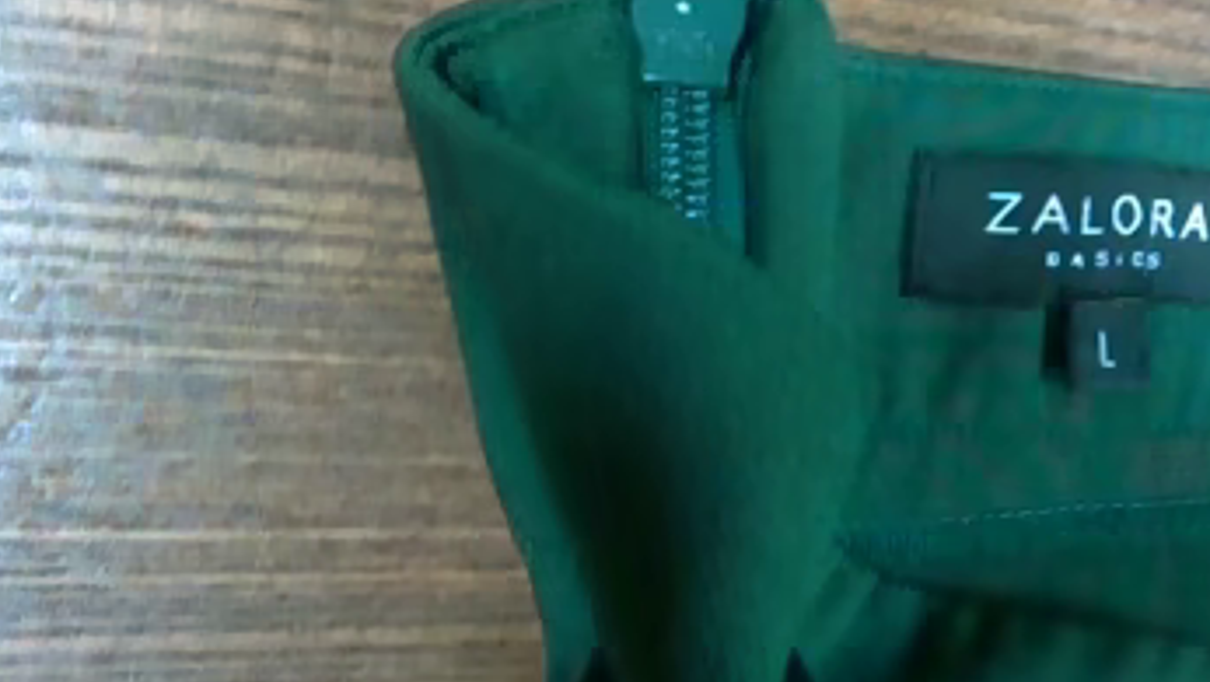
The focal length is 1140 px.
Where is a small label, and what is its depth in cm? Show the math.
Pixel: (1033, 229)
Endpoints: (1080, 296), (1088, 160)
Size in pixels = √((1088 − 1080)² + (296 − 160)²) = 136 px
True size ≈ 1.5 cm
Depth = focal length × true size ÷ size in pixels = 1140 × 1.5 ÷ 136 = 12.6 cm
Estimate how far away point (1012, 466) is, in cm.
12.5
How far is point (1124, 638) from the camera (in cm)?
13.1
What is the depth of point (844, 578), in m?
0.118
